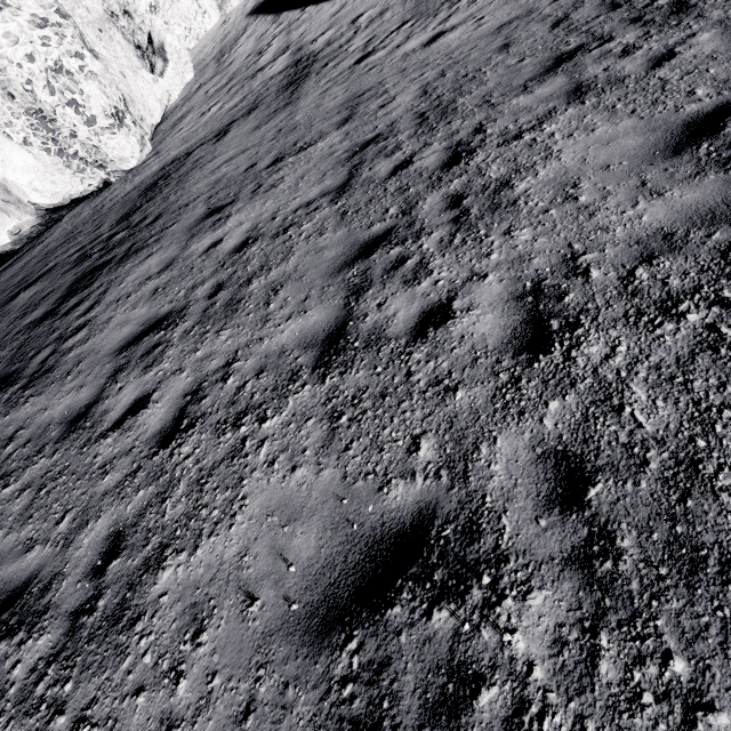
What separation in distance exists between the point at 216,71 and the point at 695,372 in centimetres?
3172

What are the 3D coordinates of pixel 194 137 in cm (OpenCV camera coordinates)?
(-777, -1037, 1664)

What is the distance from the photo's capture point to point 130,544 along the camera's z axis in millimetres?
3504

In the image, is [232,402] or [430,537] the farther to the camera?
[232,402]

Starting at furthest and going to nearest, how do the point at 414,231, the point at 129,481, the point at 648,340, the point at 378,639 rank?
the point at 414,231 → the point at 129,481 → the point at 648,340 → the point at 378,639

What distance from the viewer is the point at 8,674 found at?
3127 millimetres

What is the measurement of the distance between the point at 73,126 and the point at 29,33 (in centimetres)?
309

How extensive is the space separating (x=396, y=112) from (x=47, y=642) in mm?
10548

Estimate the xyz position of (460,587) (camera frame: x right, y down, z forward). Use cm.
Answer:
(60, 139, 229)

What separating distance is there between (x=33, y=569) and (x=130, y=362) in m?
2.99

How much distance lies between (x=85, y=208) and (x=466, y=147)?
20.1 meters

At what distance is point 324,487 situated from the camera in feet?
10.2

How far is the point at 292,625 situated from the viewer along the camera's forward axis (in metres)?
2.52

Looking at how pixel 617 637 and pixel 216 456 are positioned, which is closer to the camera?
pixel 617 637

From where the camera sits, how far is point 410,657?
85.4 inches

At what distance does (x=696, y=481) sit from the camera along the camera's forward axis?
218 cm

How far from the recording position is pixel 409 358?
3652 millimetres

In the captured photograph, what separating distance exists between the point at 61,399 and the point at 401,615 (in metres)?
6.44

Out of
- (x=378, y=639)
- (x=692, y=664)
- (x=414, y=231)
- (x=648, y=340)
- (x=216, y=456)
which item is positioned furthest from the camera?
(x=414, y=231)

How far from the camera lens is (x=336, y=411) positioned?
3572mm

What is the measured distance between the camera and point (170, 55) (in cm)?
2488

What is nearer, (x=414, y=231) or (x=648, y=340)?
(x=648, y=340)

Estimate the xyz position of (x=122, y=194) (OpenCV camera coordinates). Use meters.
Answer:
(-10.57, -7.43, 15.91)
